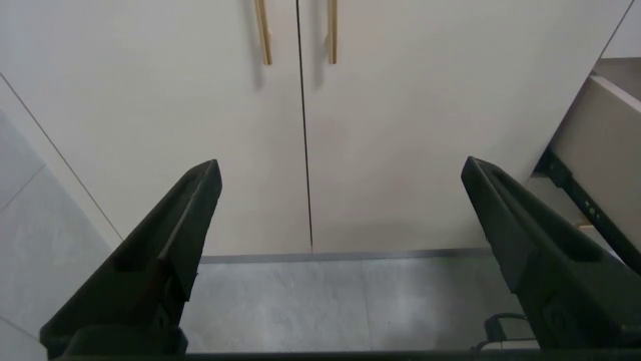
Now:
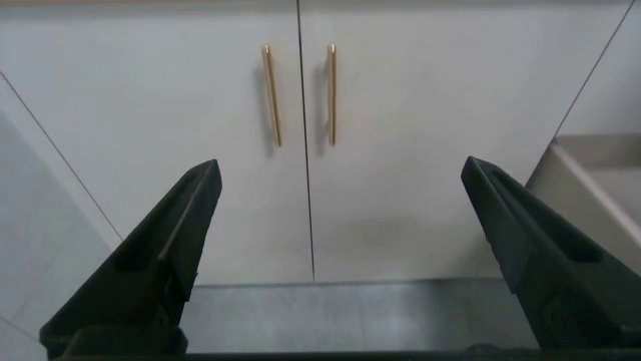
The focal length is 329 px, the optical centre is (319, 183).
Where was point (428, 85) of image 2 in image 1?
out of view
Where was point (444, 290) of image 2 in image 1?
[456, 265]
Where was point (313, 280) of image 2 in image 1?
[312, 252]
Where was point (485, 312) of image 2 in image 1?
[503, 289]
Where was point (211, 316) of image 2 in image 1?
[197, 292]
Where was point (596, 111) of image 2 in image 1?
out of view
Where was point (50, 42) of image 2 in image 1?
out of view
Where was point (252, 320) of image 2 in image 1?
[243, 297]
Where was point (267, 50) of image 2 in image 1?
out of view
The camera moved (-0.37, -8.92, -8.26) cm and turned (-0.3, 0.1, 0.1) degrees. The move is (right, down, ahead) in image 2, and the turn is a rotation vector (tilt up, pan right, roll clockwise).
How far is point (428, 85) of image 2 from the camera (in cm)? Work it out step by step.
In image 1: out of view, so can't triangulate
Depth by eye ≈ 48.6 cm
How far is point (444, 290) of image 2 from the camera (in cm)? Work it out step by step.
In image 1: (456, 265)
Lens distortion: small
Without the rotation = (456, 265) rotated by (0.3, -0.1, -0.1) degrees = (455, 263)
Shift in y = 263 - 290 = -27 px
Pixels from centre = 263 - 183 = 80 px
Depth = (focal length * move down - pixels from centre * move ahead) / shift = (329 * (-8.92) - 80 * (-8.26)) / (-27) = (-2934.68 - (-660.8)) / (-27) = -2273.88 / (-27) = 84.2 cm
